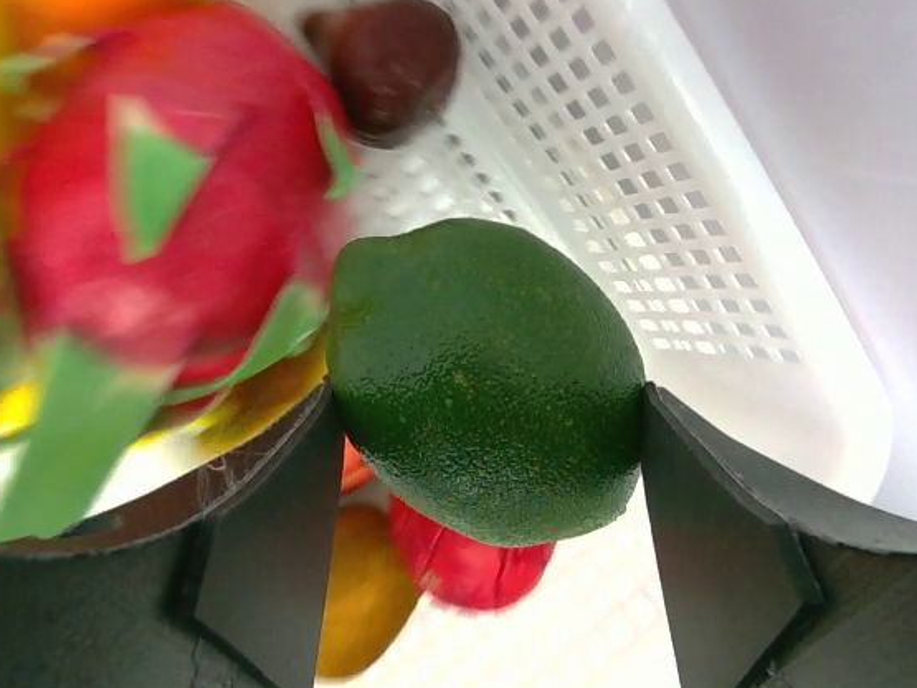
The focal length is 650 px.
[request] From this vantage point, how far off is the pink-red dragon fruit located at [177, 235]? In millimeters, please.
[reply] Around 152 mm.
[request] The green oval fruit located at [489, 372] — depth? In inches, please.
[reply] Estimated at 4.8 in.
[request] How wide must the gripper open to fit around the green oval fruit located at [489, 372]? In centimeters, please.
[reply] I'd estimate 6.4 cm.
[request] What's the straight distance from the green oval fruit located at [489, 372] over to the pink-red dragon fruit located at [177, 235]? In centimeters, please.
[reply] approx 8.6 cm
